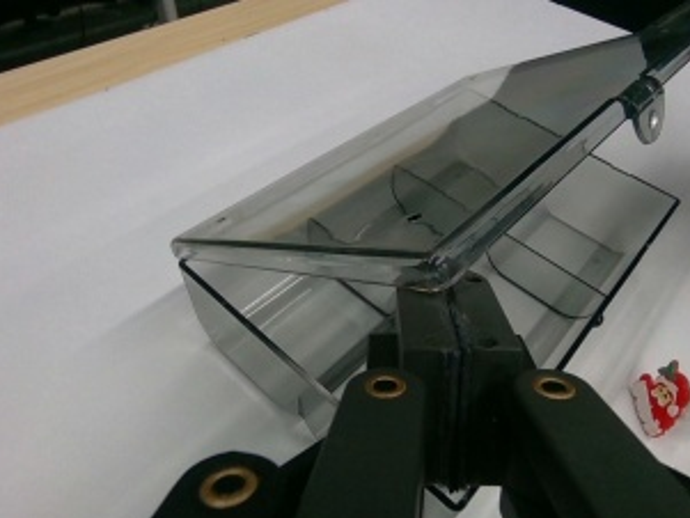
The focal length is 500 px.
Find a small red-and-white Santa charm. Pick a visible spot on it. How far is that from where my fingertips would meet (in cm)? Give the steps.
Where the fingertips would meet: at (436, 308), depth ≈ 11.4 cm
Small red-and-white Santa charm: at (663, 399), depth ≈ 19.3 cm
Forward = object depth - fingertip depth = 19.3 - 11.4 = 7.9 cm
Right of the fingertips ≈ 9.6 cm
Down from the fingertips ≈ 4.1 cm
Distance = sqrt(forward^2 + right^2 + down^2) = sqrt(7.9^2 + 9.6^2 + 4.1^2) = 13.1 cm
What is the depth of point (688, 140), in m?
0.35
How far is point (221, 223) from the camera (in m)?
0.20
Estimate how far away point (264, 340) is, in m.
0.16
